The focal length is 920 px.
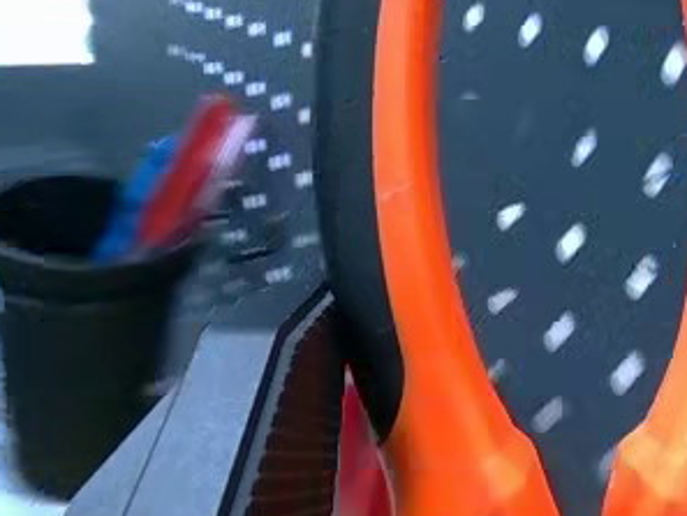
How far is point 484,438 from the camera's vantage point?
0.08 metres

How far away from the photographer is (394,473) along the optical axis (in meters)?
0.09

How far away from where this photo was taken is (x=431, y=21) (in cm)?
8.9

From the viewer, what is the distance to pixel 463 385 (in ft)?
0.28

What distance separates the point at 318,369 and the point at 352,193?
0.02 meters

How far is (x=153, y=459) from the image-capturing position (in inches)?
2.78

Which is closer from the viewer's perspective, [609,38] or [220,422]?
[220,422]

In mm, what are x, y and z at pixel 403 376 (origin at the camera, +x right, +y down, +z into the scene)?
(6, 11, 84)

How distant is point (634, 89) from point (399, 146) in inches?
5.02

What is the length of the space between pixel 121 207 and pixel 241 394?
344 mm

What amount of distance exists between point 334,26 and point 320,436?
3.8cm

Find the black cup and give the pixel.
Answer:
(77, 329)

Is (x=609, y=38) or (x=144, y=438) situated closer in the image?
(x=144, y=438)

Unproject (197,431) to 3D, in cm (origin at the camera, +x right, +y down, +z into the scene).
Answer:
(-1.1, 1.3, 7.2)

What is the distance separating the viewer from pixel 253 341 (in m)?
0.08

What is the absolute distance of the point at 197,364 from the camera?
0.08 m

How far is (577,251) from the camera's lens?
8.53 inches
